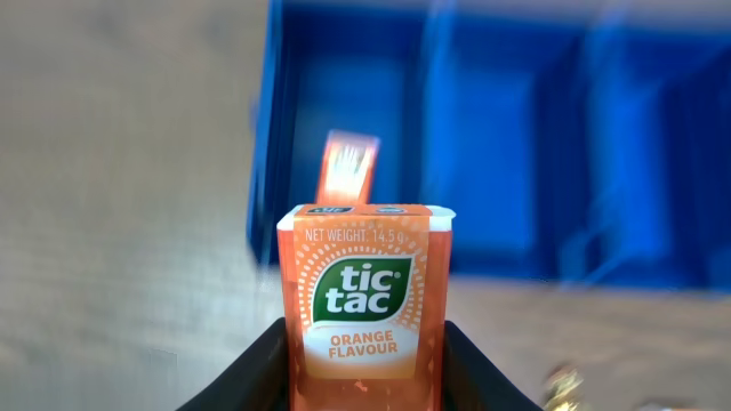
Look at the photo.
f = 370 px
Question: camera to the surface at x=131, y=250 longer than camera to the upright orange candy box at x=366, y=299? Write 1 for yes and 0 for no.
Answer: 1

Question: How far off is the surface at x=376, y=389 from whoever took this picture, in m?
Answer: 0.077

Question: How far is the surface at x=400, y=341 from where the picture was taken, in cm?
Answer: 7.6

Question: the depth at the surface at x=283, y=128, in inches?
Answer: 9.2

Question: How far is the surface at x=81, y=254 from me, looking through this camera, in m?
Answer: 0.253

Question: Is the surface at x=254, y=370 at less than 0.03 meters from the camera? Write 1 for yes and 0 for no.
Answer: 0

